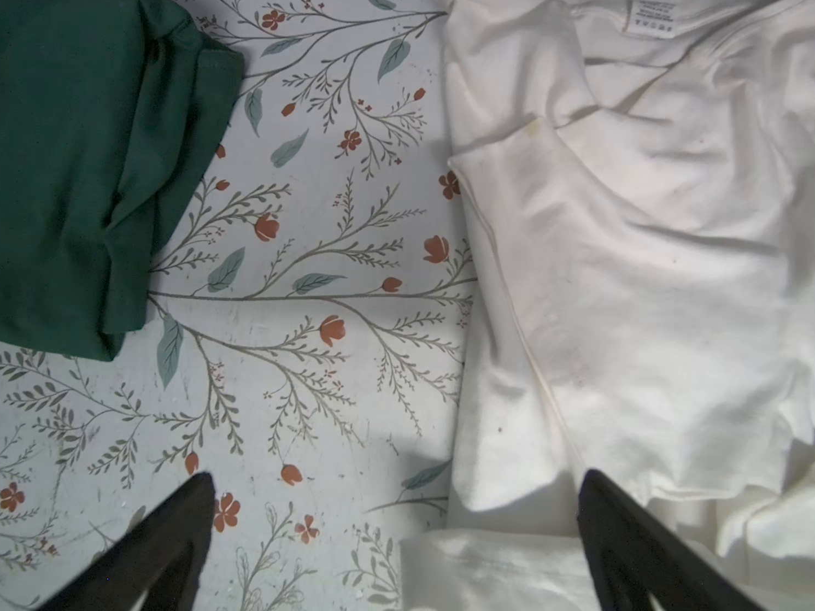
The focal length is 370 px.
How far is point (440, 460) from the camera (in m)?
0.193
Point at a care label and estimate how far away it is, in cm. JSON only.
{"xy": [651, 15], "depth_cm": 23.7}
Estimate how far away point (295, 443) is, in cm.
20.0
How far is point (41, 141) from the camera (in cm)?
20.3
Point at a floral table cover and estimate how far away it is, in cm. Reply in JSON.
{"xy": [282, 382], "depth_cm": 20.8}
